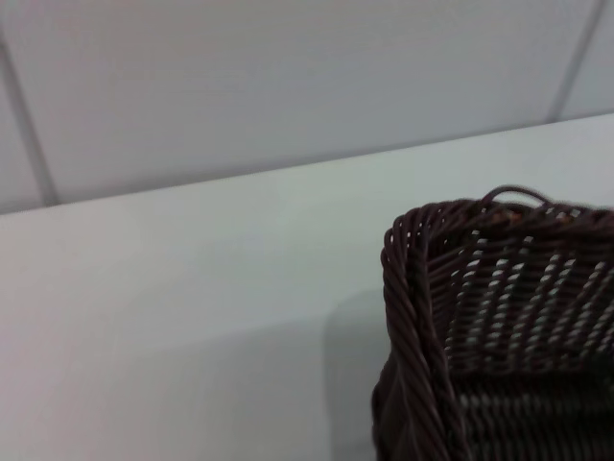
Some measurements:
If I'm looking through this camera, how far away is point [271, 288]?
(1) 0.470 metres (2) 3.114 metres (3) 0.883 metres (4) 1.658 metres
1
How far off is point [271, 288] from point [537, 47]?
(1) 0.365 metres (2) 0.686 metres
1
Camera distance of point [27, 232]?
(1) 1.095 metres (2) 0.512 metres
2
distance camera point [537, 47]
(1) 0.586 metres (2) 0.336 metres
1
